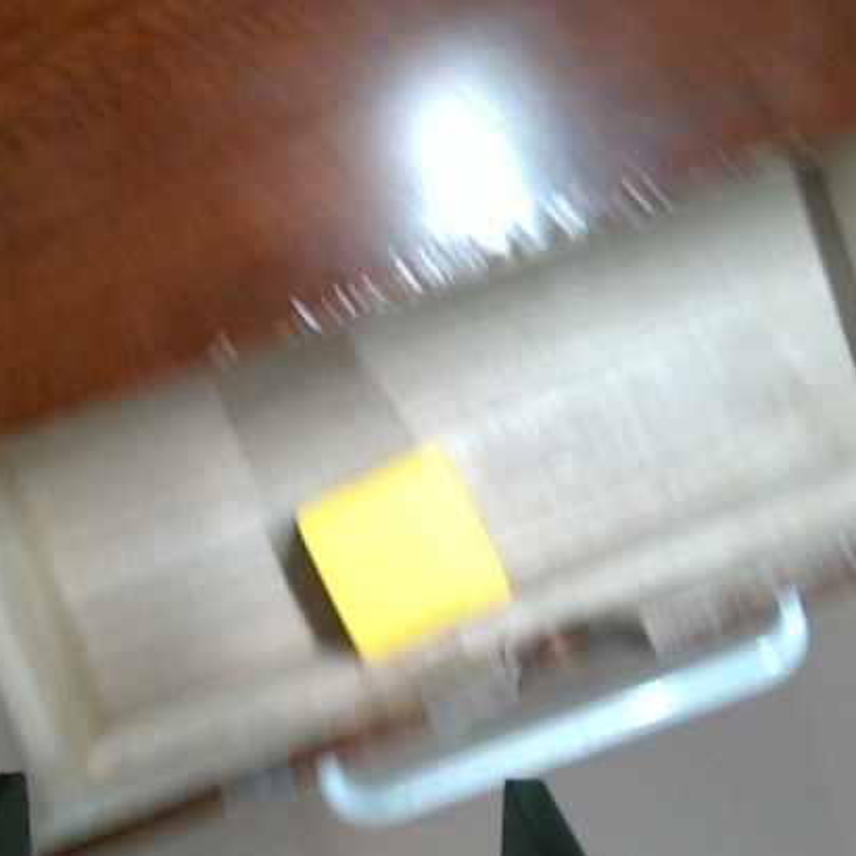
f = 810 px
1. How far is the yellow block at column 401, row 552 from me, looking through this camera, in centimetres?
Estimated at 27.1 cm.
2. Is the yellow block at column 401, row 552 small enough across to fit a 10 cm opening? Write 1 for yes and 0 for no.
1
